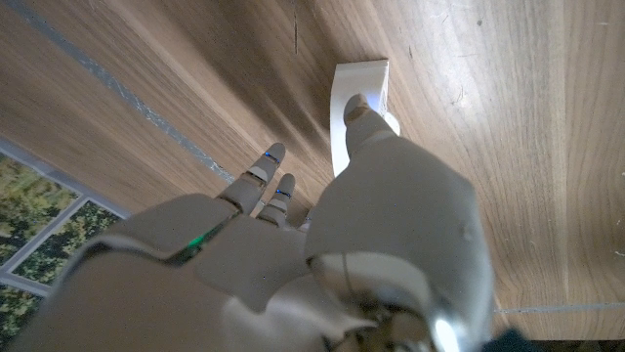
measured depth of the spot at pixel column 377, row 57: 19 cm
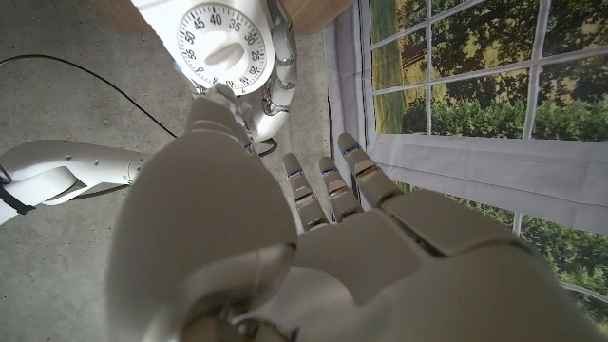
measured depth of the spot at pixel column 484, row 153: 48 cm
